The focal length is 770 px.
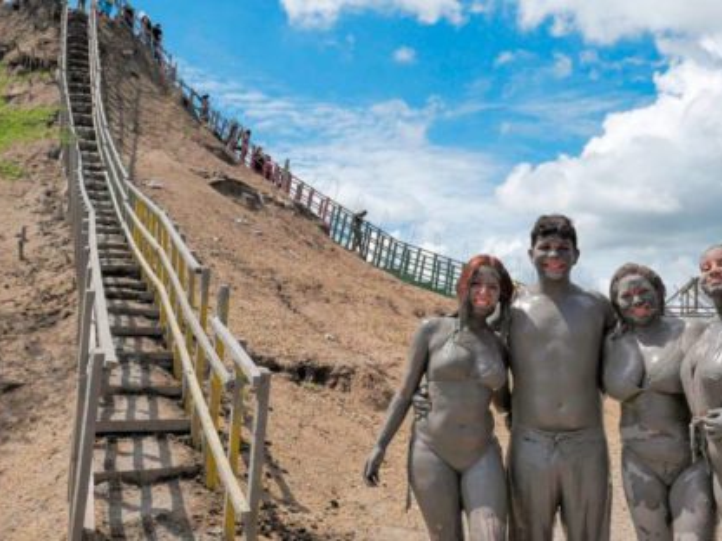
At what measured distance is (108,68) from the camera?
24.0 m

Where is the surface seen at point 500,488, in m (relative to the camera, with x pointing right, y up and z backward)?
(0.57, -0.89, -3.17)

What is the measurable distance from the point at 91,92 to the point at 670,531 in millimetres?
19306

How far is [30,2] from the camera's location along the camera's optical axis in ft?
88.4

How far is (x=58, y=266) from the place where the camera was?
37.9 ft

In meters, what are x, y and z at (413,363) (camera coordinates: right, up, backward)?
(0.23, -0.41, -3.41)

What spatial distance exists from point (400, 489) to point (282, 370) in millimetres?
2262

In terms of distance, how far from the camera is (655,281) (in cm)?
313

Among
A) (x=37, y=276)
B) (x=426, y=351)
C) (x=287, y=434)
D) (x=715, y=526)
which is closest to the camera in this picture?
(x=715, y=526)

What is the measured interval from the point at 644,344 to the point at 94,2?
25.1 meters

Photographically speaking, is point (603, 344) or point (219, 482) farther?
point (219, 482)

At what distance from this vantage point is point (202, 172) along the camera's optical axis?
63.1 feet

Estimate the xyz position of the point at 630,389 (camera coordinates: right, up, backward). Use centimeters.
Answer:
(105, -46, -301)

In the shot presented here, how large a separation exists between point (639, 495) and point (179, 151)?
62.6 ft

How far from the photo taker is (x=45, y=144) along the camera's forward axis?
18.1m

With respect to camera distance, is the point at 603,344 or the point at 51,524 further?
the point at 51,524

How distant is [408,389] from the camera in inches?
135

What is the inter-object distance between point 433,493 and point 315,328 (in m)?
7.94

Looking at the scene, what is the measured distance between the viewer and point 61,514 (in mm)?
4868

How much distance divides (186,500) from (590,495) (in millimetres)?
2767

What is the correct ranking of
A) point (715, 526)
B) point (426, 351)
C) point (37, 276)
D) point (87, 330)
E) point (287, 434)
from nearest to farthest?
point (715, 526), point (426, 351), point (87, 330), point (287, 434), point (37, 276)

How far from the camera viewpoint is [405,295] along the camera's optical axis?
53.1 ft

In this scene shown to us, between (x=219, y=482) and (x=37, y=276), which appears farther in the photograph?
(x=37, y=276)
